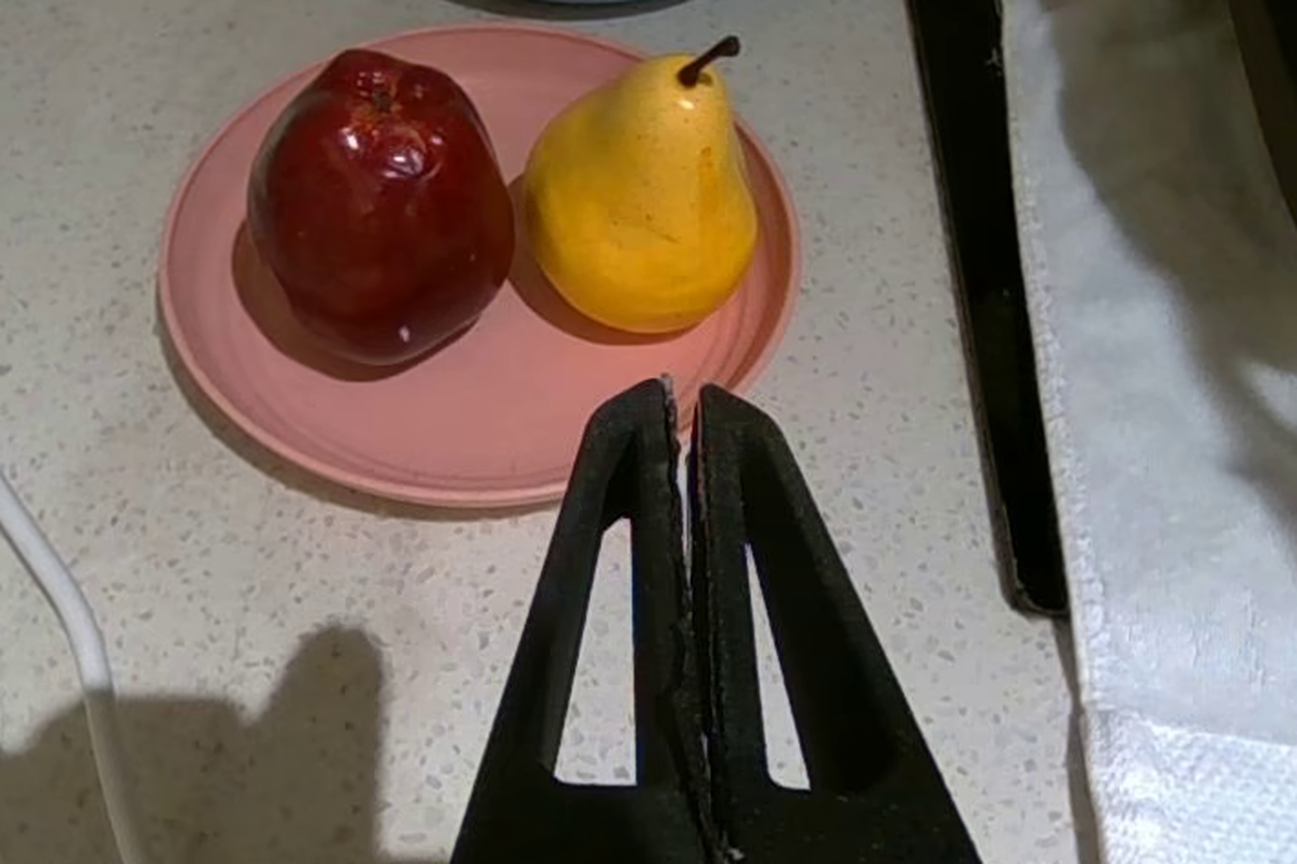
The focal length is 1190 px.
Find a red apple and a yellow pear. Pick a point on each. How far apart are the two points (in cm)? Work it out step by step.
Red apple: at (382, 225), depth ≈ 31.7 cm
Yellow pear: at (643, 221), depth ≈ 33.8 cm
Difference across the image ≈ 7.1 cm
Depth difference = 33.8 - 31.7 = 2.1 cm
Straight-line distance = √(difference across the image² + depth difference²) = √(7.1² + 2.1²) = 7.4 cm
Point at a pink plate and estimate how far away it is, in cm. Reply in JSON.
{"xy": [448, 432], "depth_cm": 35.9}
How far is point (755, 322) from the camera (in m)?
0.371
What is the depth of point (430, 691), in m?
0.321
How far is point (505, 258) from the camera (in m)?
0.353
